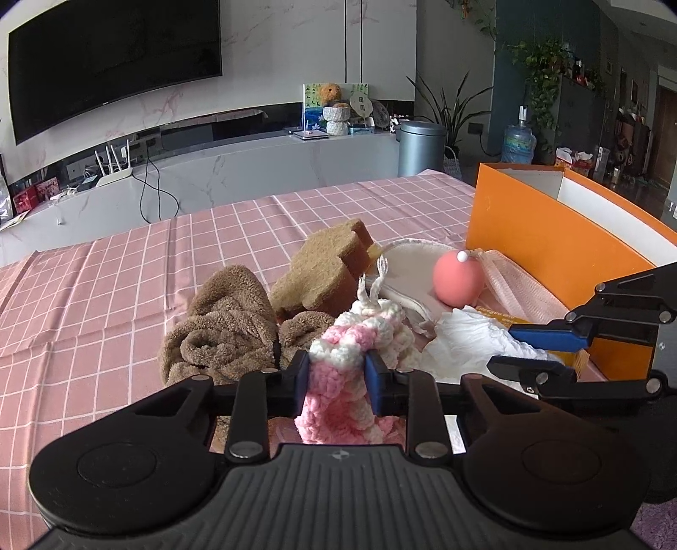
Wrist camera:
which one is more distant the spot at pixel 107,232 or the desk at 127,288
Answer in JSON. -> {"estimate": "spot at pixel 107,232"}
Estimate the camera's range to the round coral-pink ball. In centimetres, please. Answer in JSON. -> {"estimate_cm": 26.8}
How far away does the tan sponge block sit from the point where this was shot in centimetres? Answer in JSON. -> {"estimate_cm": 25.3}
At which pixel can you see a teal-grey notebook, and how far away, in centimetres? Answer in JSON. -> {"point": null, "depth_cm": null}
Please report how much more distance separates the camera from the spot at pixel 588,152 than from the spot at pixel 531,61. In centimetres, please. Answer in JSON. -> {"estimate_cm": 61.2}
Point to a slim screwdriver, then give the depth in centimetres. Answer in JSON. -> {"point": null, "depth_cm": null}
